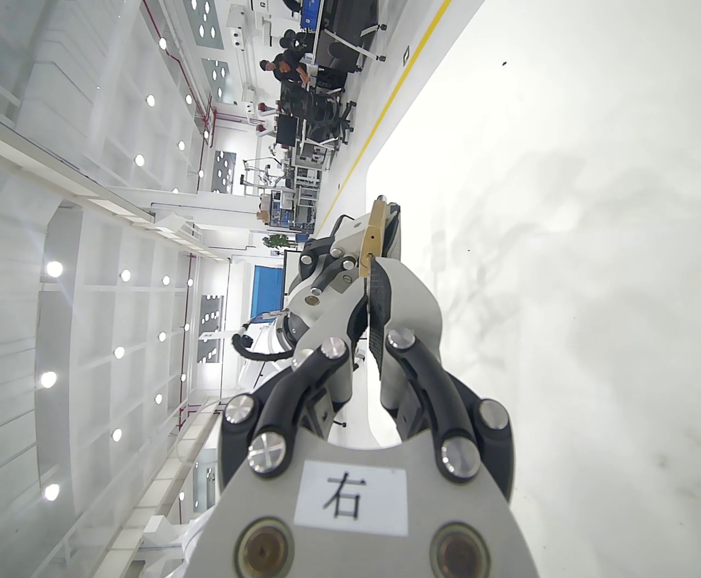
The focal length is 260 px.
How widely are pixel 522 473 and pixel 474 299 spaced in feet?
0.50

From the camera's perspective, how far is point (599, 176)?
0.522ft

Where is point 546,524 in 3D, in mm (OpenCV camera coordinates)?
(137, 191, 182)

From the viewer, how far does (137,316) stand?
4.33 metres

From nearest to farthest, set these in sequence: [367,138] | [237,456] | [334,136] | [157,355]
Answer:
1. [237,456]
2. [367,138]
3. [334,136]
4. [157,355]

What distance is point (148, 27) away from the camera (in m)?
3.66

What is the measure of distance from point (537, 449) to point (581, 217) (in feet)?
0.57

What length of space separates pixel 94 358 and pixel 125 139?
10.915ft

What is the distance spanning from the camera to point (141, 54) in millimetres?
3662

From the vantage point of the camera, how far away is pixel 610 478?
0.14 m

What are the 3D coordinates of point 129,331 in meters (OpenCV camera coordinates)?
(-4.009, 1.006, 4.137)

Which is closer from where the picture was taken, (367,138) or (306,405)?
(306,405)

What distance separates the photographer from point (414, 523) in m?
0.05

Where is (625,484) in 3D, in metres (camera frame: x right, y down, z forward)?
(0.150, 0.122, 0.136)

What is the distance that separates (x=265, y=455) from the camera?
5.9cm

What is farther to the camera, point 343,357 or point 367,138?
point 367,138

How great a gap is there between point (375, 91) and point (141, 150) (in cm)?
414.4

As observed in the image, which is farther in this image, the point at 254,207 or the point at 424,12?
the point at 254,207

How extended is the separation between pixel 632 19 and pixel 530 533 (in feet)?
1.20

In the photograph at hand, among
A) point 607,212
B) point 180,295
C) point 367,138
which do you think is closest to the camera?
point 607,212

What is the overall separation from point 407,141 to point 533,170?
0.832 feet

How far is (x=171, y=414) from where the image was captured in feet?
16.70

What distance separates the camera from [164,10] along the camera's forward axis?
3.74 m
